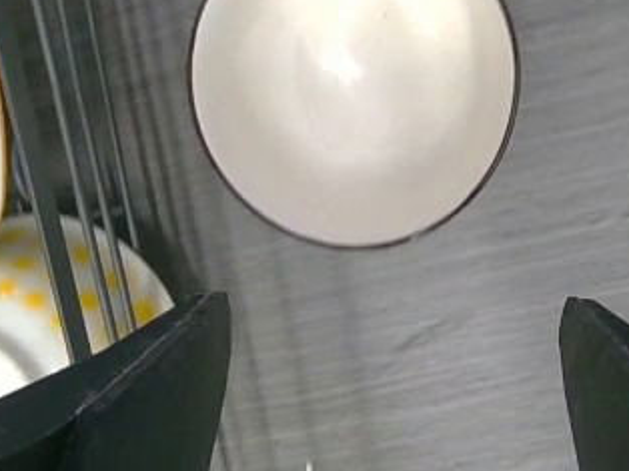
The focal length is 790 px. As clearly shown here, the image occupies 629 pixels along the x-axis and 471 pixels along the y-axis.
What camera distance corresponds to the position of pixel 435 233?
325 millimetres

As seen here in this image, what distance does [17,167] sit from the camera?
0.899 ft

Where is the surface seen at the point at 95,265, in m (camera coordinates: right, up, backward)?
(-0.076, -0.010, -0.286)

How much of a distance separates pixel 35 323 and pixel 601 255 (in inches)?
8.61

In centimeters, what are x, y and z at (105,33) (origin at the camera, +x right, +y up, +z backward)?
(-8.8, 8.6, -34.0)

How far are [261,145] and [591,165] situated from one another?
0.429 feet

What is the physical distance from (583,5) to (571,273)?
0.107 metres

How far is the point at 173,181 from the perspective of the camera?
1.139 feet

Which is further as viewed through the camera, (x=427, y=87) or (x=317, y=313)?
(x=317, y=313)

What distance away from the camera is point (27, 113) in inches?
10.00

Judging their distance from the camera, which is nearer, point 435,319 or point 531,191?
point 531,191

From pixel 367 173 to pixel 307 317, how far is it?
0.077 metres

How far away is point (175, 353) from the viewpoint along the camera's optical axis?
0.384ft

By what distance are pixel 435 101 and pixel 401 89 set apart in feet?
0.047

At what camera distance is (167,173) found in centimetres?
34.7

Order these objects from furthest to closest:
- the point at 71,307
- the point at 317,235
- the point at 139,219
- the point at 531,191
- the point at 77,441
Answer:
the point at 139,219, the point at 531,191, the point at 317,235, the point at 71,307, the point at 77,441

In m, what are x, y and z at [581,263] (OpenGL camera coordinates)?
(0.110, -0.012, -0.312)

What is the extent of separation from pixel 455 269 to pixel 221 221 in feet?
0.337

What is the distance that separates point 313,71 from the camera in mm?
307

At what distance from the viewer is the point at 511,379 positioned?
32.9 centimetres

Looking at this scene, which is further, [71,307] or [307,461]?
[307,461]

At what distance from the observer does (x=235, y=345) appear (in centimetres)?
35.6

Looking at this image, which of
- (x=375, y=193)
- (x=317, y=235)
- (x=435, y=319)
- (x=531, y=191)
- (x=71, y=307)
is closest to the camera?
(x=71, y=307)
